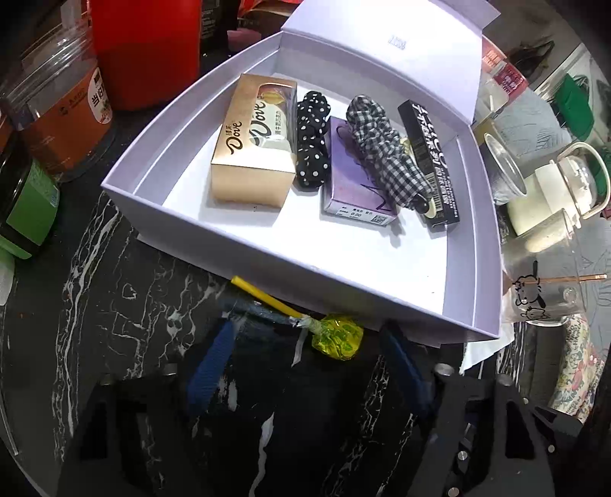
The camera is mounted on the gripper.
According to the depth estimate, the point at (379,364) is 5.3 inches from the camera.
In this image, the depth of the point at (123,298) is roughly 4.2 inches.
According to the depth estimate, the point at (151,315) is 4.3 inches from the camera.
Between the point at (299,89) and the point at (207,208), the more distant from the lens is the point at (299,89).
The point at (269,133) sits 4.6 inches from the camera.
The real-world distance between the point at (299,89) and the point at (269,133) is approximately 5.2 inches.
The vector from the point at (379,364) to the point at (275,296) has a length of 3.2 inches.
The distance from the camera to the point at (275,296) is 5.1 inches.
